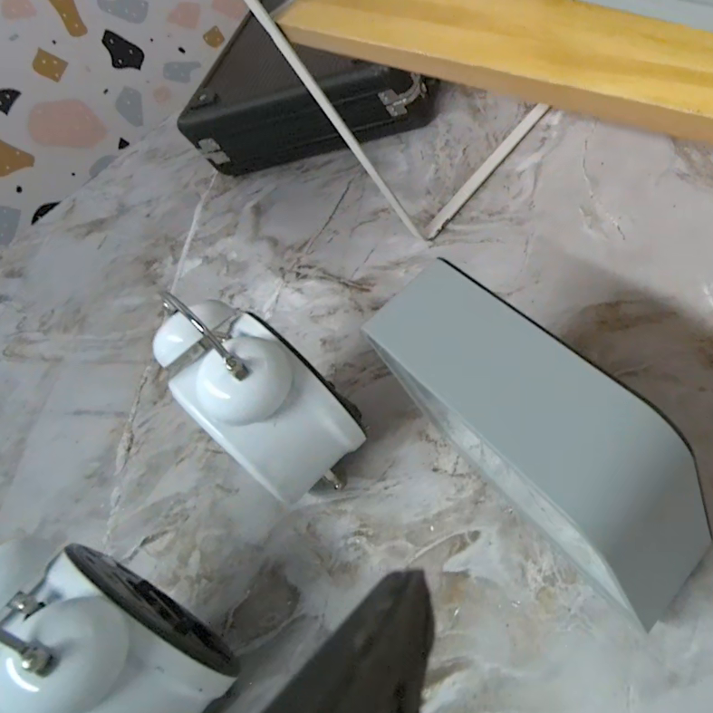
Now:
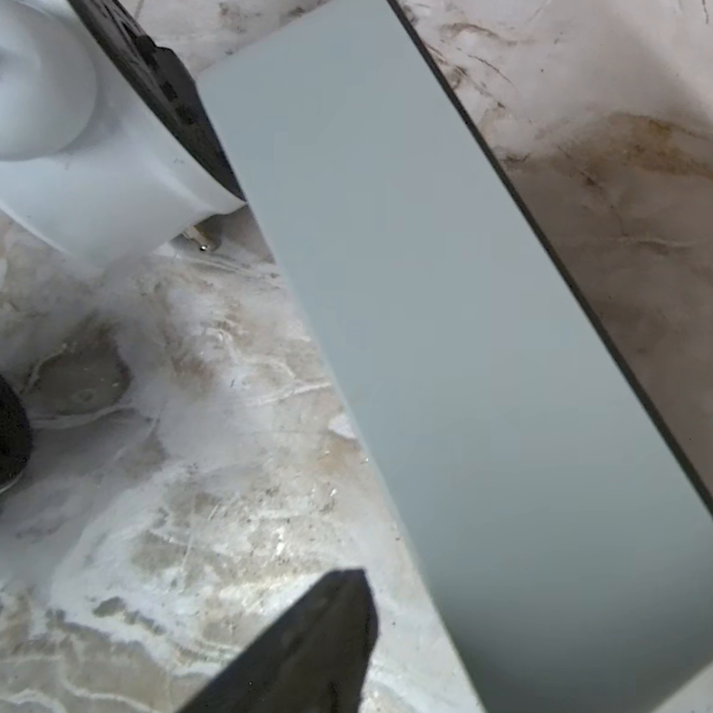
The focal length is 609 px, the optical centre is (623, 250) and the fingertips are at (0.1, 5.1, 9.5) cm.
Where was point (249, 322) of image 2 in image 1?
[376, 524]
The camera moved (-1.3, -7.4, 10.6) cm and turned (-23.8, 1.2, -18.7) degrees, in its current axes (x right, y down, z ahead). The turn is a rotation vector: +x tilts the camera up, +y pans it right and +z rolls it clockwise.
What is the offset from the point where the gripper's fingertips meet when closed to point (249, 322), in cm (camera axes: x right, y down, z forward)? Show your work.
Match in image 1: (376, 524)
Lens distortion: small, but non-square pixels can throw off triangulation
Depth by eye ≈ 21.5 cm
Right of the camera = (x - centre x) × depth / focal length = (249 - 623) × 21.5 / 609 = -13.2 cm
Down from the camera = (y - centre y) × depth / focal length = (322 - 250) × 21.5 / 609 = 2.5 cm
Offset = (right, down, depth) - fingertips = (-13.2, 2.5, 21.5) - (0.1, 5.1, 9.5) = (-13.3, -2.6, 12.0) cm
Between the fingers? no
